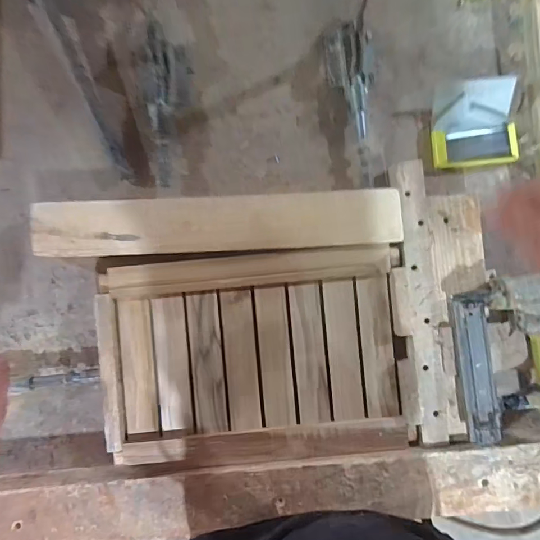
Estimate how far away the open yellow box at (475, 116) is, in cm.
57.6
